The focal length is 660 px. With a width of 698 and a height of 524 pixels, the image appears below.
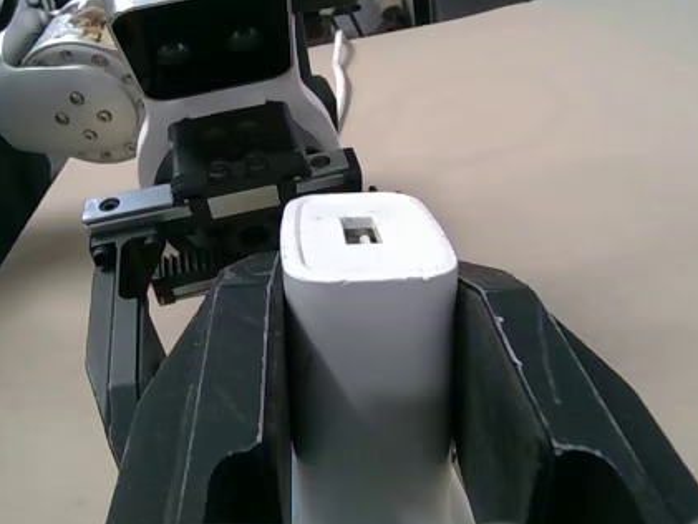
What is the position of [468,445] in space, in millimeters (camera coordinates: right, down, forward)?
(14, 22, 82)

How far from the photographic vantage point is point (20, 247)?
342 mm

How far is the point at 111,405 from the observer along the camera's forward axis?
0.400 ft

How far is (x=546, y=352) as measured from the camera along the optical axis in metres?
0.070

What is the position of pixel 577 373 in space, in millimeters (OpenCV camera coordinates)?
(23, 11, 68)

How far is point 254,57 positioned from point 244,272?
0.309ft

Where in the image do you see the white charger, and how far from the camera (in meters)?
[365,312], 0.078 meters

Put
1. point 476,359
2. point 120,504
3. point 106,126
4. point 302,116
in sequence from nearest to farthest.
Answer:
point 120,504
point 476,359
point 302,116
point 106,126

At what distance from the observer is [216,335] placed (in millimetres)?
70

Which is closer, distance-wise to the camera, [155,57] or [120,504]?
[120,504]

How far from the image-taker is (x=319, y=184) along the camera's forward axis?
0.546ft

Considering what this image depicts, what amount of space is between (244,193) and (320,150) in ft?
0.125

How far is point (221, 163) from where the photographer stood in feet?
0.525

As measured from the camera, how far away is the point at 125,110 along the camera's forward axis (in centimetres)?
25.2

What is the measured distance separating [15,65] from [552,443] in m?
0.248

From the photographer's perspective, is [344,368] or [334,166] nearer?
[344,368]

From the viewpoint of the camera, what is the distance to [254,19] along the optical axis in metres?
0.144

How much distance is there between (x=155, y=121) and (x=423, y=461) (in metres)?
0.126
